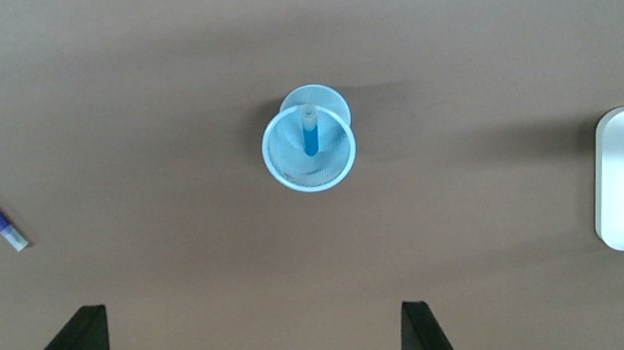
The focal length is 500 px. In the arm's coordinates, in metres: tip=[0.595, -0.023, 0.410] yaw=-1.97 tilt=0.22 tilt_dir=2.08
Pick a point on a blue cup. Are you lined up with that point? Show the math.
Blue cup: pixel (310, 150)
Spot straight below the gripper: (323, 79)
Error right in the picture ≈ -0.014 m
Error up in the picture ≈ -0.078 m
Picture right, in the arm's axes = (cos(yaw), sin(yaw)) = (cos(-1.97), sin(-1.97)) = (-0.389, -0.921)
Picture up, in the arm's axes = (-sin(yaw), cos(yaw)) = (0.921, -0.389)
Move = error right × picture right + error up × picture up = -0.014 × (-0.389, -0.921) + (-0.078) × (0.921, -0.389) = (-0.066, 0.043) m
Goal = tip + move = (0.595, -0.023) + (-0.066, 0.043) = (0.529, 0.020) m
Distance to move = √((-0.066)² + 0.043²) = 0.079 m
Lined up (within 0.02 m)? 0.079 ≥ 0.02, so no
